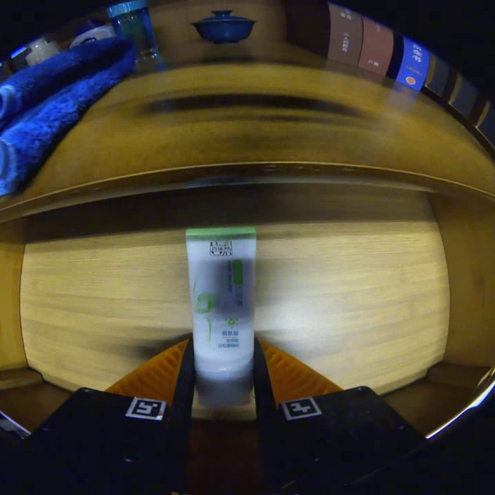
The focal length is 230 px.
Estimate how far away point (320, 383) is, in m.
0.082
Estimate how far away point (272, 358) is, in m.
0.115
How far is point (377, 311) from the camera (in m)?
0.151
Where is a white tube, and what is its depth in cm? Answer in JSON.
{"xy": [221, 303], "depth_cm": 11.7}
